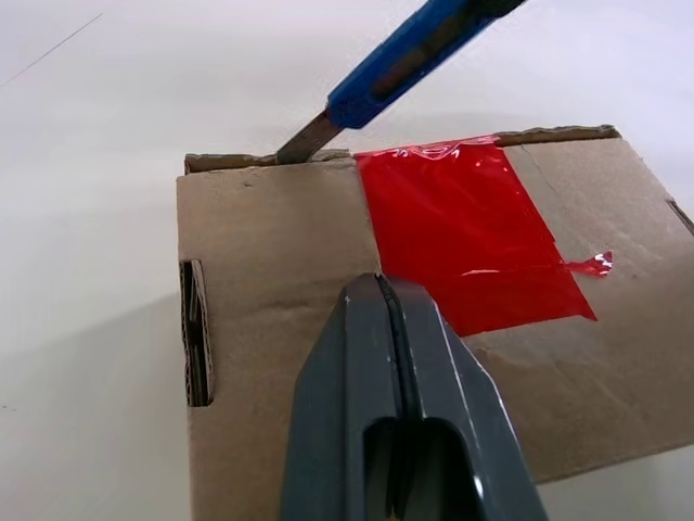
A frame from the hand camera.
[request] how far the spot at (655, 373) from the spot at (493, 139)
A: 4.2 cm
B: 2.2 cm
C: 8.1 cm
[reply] C
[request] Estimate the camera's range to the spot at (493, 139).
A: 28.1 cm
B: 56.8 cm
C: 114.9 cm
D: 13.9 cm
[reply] D
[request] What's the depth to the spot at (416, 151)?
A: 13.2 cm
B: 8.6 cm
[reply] A
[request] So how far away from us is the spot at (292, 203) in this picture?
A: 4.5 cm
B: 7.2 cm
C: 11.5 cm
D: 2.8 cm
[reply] C
